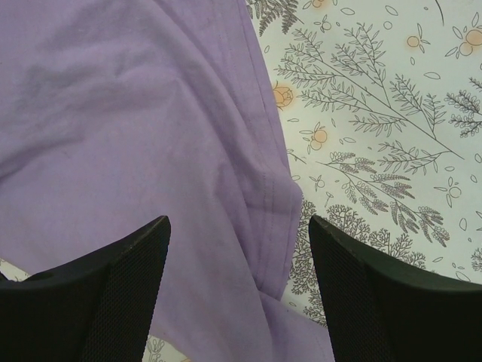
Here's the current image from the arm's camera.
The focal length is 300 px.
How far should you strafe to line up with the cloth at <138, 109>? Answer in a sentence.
The side-to-side move that centers the gripper on the cloth at <138, 109> is 8.6 cm to the left.

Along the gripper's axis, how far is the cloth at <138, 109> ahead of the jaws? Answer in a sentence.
The forward offset of the cloth at <138, 109> from the gripper's fingertips along the gripper's pointing direction is 12.5 cm.

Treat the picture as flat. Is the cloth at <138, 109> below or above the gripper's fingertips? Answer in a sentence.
The cloth at <138, 109> appears above the gripper's fingertips in the picture.

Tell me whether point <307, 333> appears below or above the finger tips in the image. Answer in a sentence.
In the image, point <307, 333> is below the finger tips.

